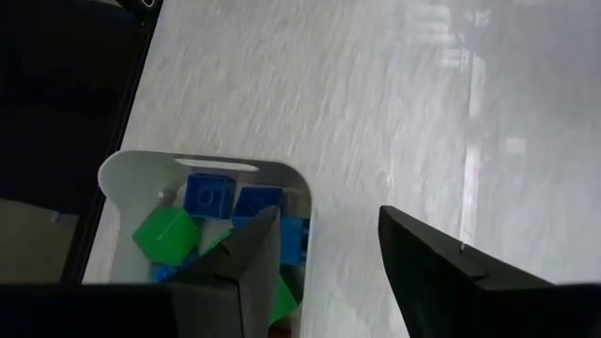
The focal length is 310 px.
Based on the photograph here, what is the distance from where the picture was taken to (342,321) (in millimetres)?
231

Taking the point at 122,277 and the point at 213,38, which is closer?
the point at 122,277

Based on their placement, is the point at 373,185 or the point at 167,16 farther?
the point at 167,16

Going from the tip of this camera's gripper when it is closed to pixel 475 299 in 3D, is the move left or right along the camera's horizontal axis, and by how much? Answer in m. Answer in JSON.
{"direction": "right", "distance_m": 0.023}

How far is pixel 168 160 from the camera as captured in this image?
0.21 m

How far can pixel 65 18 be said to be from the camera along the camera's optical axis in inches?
13.80

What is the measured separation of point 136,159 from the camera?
0.662 ft

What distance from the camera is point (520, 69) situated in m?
0.24

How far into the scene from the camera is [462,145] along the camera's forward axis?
0.785ft

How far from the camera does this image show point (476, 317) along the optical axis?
58 mm

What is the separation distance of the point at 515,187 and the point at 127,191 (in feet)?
0.93

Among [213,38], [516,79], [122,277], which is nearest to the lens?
[122,277]

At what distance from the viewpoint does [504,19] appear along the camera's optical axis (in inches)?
9.91

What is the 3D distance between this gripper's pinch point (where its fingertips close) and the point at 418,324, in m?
0.04

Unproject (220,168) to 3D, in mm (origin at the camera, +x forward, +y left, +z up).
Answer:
(218, 56, 1)

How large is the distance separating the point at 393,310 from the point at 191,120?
0.23 m

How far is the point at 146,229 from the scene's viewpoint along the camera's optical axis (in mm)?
225

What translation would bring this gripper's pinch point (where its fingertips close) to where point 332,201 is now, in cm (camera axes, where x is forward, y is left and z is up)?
(13.9, -1.6, -0.6)

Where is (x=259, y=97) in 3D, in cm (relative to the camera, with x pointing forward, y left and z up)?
(27.5, 3.5, 6.5)

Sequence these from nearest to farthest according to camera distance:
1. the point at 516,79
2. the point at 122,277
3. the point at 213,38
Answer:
the point at 122,277, the point at 516,79, the point at 213,38

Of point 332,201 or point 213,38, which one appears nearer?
point 332,201

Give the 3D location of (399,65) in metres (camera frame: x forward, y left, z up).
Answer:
(0.259, -0.085, 0.089)

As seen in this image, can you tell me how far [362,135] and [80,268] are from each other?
0.889 ft

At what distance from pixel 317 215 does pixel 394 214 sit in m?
0.15

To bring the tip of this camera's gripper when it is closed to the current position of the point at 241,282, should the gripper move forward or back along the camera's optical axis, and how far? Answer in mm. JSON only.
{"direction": "back", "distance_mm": 50}

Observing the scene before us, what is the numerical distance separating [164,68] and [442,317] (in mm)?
310

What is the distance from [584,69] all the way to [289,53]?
233mm
